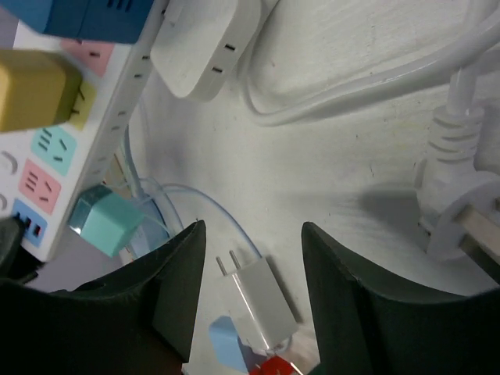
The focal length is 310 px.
Which border of the frame, left or right, lies furthest from the white power strip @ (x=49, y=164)?

right

Seen from the camera, to align the gripper with the white power strip, should I move the white power strip left or right?

right

